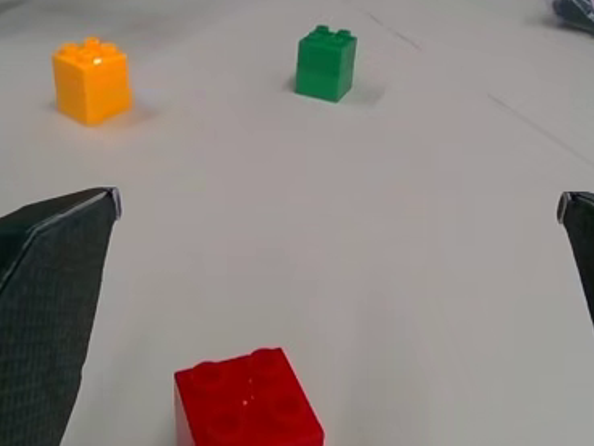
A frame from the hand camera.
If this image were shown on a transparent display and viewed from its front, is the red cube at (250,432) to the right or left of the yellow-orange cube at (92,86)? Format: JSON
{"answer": "right"}
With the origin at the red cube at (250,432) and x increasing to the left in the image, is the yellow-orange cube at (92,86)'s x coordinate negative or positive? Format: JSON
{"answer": "positive"}
